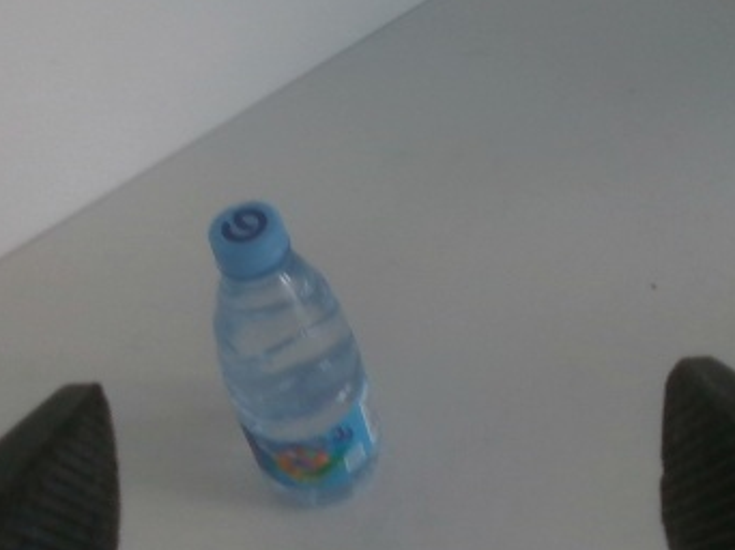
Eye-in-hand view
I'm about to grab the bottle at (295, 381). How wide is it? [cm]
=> 5.8 centimeters.
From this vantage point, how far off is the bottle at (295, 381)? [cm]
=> 40.7 centimeters.
